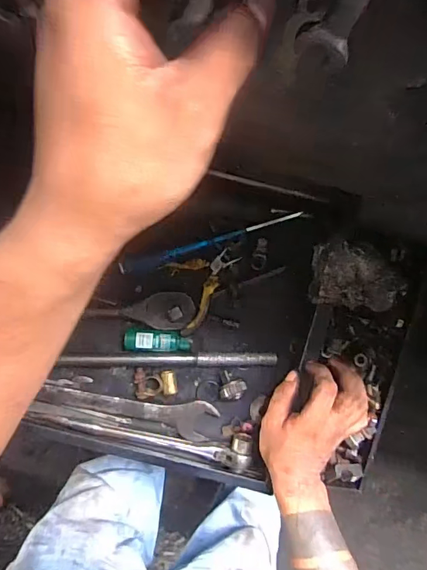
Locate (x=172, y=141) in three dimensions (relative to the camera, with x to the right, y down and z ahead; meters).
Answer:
(-0.014, -0.049, 0.150)

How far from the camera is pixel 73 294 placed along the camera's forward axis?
0.632 ft

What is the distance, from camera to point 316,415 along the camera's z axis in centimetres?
43.2

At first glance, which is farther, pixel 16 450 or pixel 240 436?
pixel 16 450

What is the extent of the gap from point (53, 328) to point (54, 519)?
1.957ft

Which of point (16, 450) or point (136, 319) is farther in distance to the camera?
point (16, 450)

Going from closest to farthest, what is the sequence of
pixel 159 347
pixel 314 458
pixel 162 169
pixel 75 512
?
pixel 162 169, pixel 314 458, pixel 159 347, pixel 75 512

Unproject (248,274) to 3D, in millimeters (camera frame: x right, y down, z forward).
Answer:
(40, -12, 504)

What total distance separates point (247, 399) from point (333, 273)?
7.52 inches

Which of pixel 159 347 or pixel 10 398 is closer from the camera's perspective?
pixel 10 398

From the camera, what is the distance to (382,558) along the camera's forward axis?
4.017 feet

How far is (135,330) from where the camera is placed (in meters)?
0.493

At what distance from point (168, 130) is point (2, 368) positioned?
13.3 cm

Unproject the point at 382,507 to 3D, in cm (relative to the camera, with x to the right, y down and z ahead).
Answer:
(48.0, 63.4, 122.8)

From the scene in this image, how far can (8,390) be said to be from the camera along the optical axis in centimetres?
21.6

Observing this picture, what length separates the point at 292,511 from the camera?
435mm

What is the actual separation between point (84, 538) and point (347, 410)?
0.474 meters

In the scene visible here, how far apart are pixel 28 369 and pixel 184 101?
0.492 ft

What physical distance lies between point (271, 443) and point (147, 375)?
0.522 ft

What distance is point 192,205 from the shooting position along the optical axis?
1.639 feet

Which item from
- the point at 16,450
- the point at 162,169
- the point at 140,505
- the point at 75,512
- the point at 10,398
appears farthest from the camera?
the point at 16,450

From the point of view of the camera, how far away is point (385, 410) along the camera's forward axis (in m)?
0.506

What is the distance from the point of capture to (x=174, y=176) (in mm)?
158
